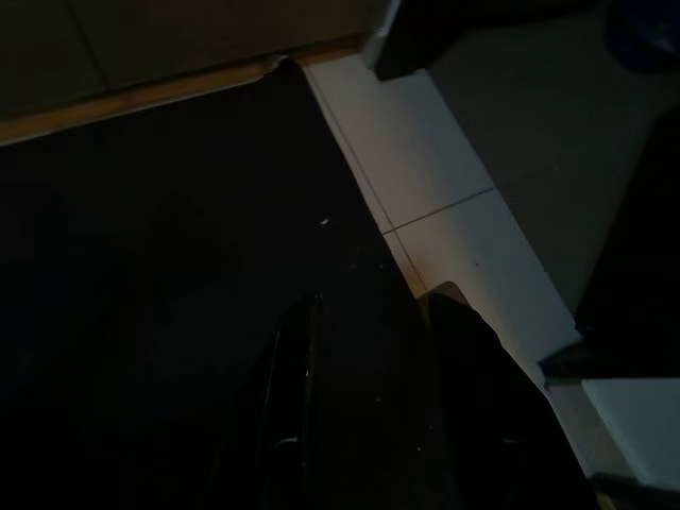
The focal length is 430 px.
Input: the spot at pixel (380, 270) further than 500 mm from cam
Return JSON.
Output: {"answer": true}
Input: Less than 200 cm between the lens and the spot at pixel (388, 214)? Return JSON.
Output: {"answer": true}
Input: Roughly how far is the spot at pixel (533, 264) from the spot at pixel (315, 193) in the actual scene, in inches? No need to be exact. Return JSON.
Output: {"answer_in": 19}
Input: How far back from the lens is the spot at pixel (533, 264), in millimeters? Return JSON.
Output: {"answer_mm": 908}
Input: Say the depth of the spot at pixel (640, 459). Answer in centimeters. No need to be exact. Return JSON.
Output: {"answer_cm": 72}
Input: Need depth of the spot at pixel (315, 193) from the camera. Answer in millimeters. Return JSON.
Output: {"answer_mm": 846}
